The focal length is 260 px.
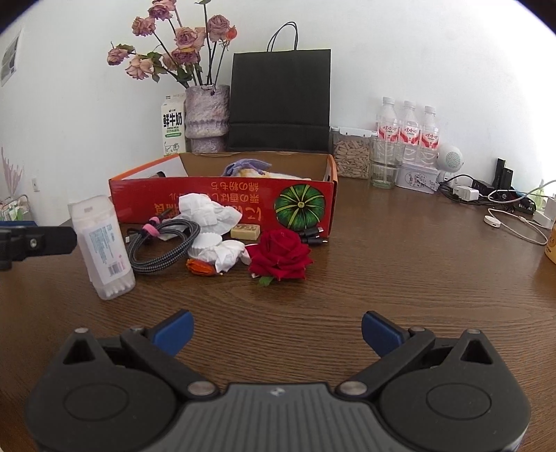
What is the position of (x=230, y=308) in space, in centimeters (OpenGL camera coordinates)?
(-3.8, -4.6, -20.2)

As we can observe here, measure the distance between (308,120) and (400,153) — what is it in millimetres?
230

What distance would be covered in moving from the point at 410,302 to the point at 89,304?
29.9cm

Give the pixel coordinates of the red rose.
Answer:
[279,255]

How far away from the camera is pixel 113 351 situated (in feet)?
0.242

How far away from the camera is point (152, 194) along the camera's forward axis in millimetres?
317

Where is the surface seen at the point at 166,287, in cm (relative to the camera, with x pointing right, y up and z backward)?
(-10.4, -3.3, -22.4)

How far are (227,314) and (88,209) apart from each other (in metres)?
0.156

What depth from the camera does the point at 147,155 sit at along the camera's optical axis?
80.1 centimetres

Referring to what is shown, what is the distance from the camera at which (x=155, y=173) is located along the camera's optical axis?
1.413ft

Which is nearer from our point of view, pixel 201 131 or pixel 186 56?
pixel 186 56

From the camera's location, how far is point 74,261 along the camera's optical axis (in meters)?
0.255

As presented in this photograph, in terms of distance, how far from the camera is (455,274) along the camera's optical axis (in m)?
0.244

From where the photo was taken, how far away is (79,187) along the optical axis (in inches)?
36.78

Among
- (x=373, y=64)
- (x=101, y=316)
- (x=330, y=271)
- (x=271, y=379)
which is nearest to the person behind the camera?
(x=271, y=379)

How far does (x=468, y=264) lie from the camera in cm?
26.3

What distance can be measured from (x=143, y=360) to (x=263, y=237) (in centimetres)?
18.3

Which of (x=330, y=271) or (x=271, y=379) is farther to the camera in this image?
(x=330, y=271)
